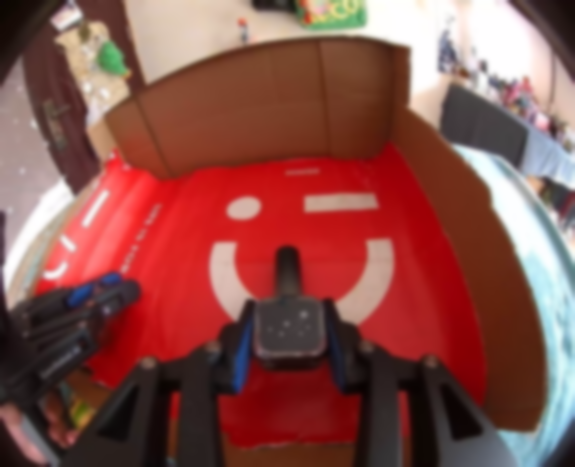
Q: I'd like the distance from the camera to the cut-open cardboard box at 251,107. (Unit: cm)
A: 18.9 centimetres
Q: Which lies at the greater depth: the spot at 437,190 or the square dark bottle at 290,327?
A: The spot at 437,190
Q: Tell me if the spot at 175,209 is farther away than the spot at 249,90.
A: Yes
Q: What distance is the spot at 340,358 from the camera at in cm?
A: 7.3 centimetres
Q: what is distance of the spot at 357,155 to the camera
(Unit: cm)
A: 22.0 centimetres
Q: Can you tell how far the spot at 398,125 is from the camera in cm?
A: 17.0 centimetres
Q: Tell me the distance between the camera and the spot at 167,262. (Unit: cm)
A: 16.7 centimetres
